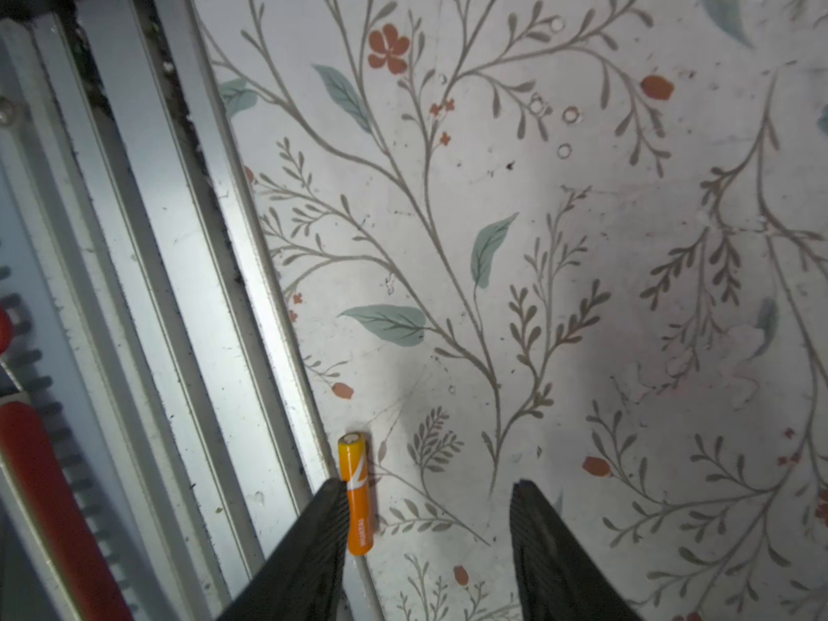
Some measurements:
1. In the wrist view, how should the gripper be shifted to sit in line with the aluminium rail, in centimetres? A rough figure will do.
Left by 10 centimetres; up by 4 centimetres.
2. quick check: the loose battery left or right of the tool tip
Left.
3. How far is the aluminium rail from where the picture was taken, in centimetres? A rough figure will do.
Approximately 14 centimetres.
